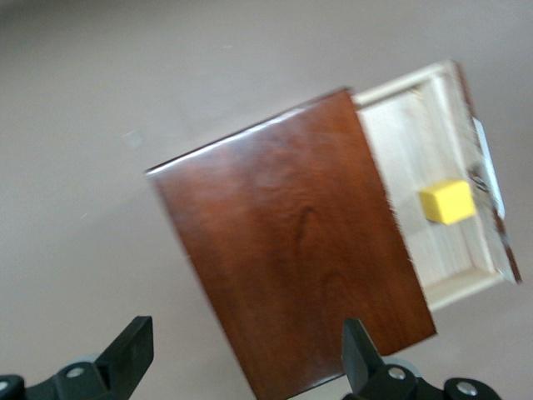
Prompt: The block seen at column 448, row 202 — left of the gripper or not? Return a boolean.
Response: False

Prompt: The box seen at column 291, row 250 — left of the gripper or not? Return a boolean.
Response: False

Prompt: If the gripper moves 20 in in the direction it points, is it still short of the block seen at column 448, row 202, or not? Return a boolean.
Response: False

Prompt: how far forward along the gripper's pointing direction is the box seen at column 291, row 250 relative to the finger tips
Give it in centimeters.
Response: 23.0 cm

